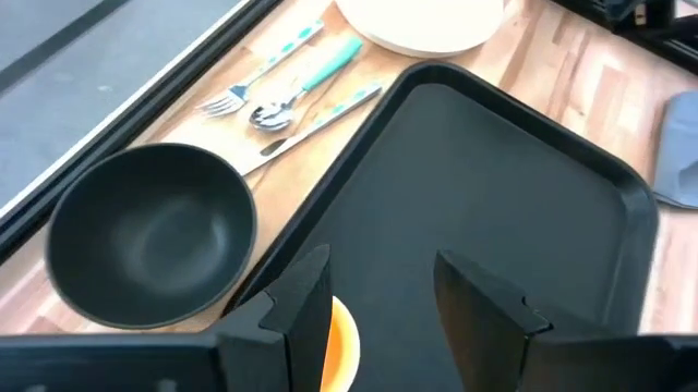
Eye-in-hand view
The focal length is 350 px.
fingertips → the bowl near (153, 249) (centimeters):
31.1
